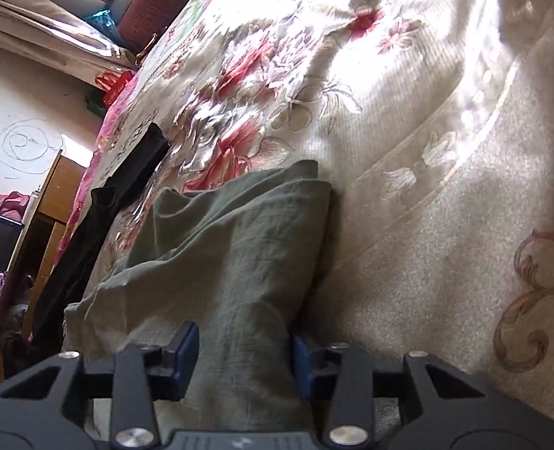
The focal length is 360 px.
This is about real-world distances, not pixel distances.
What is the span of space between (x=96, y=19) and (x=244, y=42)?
2.229m

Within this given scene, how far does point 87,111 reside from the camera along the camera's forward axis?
92.04 inches

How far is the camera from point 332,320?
141 millimetres

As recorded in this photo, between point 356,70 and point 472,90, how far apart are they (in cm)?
8.8

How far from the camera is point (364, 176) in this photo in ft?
0.535

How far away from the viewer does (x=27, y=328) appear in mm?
1128

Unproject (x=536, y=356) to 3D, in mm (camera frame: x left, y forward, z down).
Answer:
(-73, 76, 34)

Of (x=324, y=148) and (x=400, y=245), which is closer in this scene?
(x=400, y=245)

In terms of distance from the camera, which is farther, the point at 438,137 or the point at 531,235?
the point at 438,137

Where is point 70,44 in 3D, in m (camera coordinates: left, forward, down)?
(1.319, 1.902, -1.225)

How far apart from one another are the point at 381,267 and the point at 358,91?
0.106 metres

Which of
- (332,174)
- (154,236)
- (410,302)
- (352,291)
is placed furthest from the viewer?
(154,236)

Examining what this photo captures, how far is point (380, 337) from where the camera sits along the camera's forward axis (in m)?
0.123

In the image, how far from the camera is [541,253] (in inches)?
3.36

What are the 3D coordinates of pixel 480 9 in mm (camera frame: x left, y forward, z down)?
(-102, 135, -106)

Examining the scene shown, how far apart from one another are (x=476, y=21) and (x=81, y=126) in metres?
2.663

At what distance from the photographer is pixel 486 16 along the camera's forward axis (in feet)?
0.427

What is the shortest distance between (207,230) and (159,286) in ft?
0.145

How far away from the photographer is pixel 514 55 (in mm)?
114

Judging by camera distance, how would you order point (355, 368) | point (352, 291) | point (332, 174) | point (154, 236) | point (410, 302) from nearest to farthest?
point (355, 368)
point (410, 302)
point (352, 291)
point (332, 174)
point (154, 236)

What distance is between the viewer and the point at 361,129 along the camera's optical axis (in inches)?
6.98

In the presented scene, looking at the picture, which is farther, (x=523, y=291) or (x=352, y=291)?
(x=352, y=291)

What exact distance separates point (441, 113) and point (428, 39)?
5.4cm
